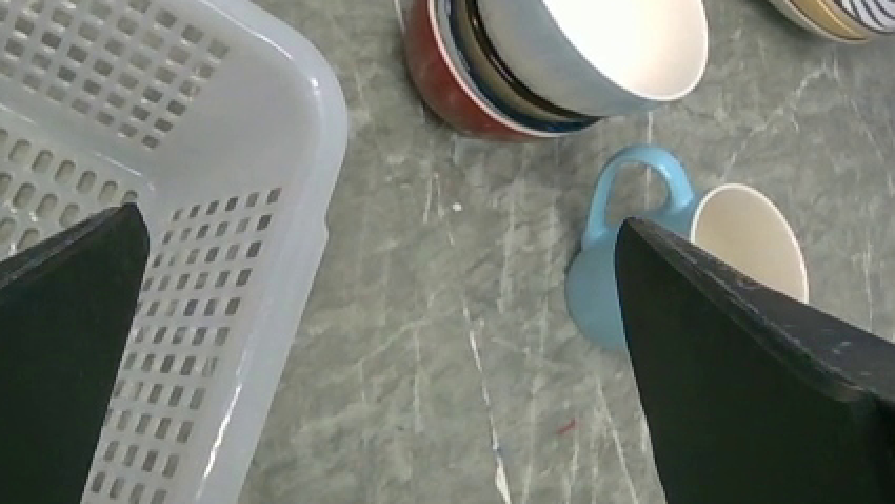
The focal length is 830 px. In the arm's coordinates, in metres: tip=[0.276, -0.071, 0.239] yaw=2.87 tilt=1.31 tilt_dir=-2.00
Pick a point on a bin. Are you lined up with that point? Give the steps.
Bin: at (121, 47)
Spot straight below the gripper: (149, 345)
Gap right in the image ≈ -0.025 m
Gap up in the image ≈ 0.104 m
Image right, in the arm's axes = (cos(yaw), sin(yaw)) = (cos(2.87), sin(2.87)) = (-0.963, 0.268)
Image up, in the arm's axes = (-sin(yaw), cos(yaw)) = (-0.268, -0.963)
Move = gap right · image right + gap up · image up = -0.025 · (-0.963, 0.268) + 0.104 · (-0.268, -0.963) = (-0.004, -0.107) m
Target = tip + move = (0.276, -0.071) + (-0.004, -0.107) = (0.272, -0.178) m
Length of the move = √((-0.004)² + (-0.107)²) = 0.107 m
Lined up (within 0.02 m)? 0.107 ≥ 0.02, so no
